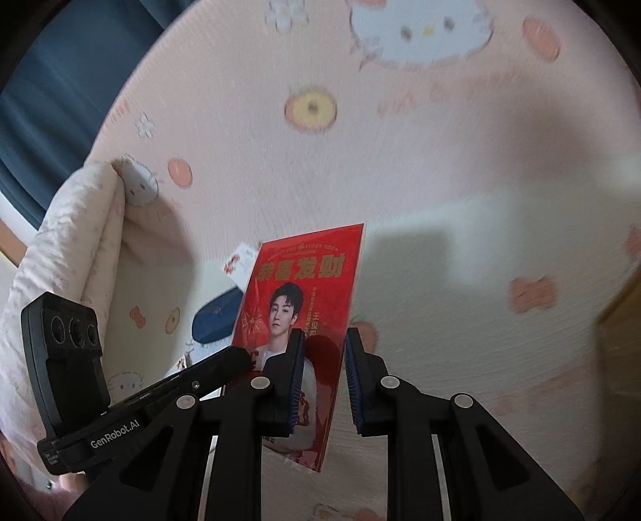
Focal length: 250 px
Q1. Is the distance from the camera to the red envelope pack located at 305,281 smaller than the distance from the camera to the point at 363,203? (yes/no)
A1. yes

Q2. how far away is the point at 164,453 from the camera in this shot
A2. Maybe 4.8 centimeters.

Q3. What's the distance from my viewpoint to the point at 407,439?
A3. 5.2 centimeters from the camera.

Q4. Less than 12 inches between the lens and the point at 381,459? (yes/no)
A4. yes

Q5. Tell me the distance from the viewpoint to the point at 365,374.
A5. It's roughly 8.5 centimeters from the lens.

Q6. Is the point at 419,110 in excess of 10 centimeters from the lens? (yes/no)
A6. yes

